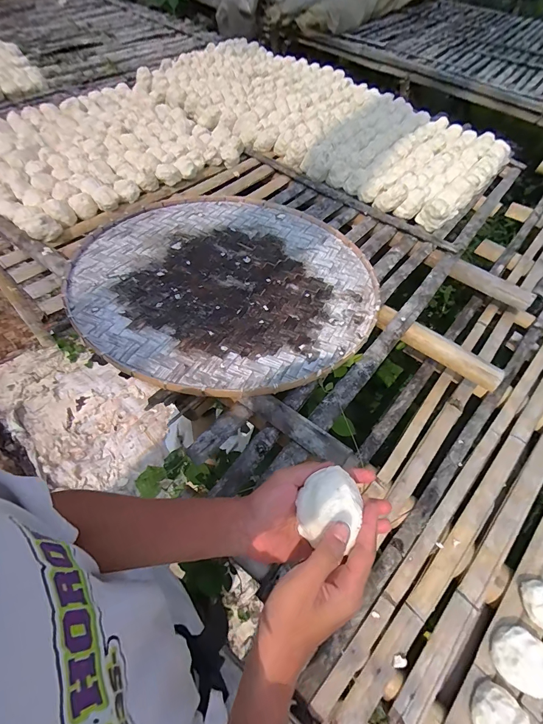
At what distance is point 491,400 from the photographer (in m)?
0.878

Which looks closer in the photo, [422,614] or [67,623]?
[67,623]

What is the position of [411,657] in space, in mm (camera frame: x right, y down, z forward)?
(248, 527, 611)

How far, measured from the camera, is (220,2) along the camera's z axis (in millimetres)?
2009

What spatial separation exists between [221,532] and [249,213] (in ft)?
3.031

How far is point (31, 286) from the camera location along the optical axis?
814mm

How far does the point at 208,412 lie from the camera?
74.1 cm

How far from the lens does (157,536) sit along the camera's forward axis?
0.373m

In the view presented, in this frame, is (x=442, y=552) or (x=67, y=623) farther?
(x=442, y=552)

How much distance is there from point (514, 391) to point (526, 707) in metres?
0.631

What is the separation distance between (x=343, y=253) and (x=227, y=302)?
1.234 ft

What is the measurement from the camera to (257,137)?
1.274m

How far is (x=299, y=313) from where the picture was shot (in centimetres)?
80.2

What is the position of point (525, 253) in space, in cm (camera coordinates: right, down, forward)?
(87.9, -37.7, 119.0)

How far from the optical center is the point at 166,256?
0.887 metres

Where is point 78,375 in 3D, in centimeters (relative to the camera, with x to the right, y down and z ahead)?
(-93.6, 6.6, 166.4)

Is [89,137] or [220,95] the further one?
[220,95]

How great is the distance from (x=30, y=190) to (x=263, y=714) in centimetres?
117.3

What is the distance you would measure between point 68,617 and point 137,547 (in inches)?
6.75

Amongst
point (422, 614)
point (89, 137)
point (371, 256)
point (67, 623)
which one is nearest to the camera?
point (67, 623)

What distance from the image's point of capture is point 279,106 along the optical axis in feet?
4.553

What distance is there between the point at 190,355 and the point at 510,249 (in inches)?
46.80

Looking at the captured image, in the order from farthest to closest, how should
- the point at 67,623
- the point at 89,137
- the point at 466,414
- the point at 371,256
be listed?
the point at 89,137 > the point at 371,256 > the point at 466,414 > the point at 67,623
